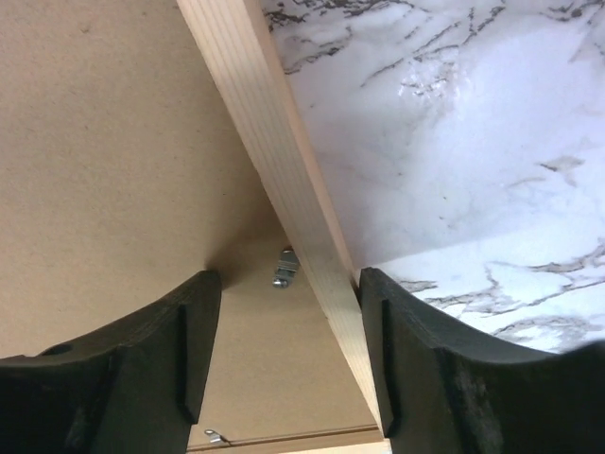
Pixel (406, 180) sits 133 mm from the camera.
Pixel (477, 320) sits 178 mm from the camera.
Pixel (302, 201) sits 121 mm from the camera.
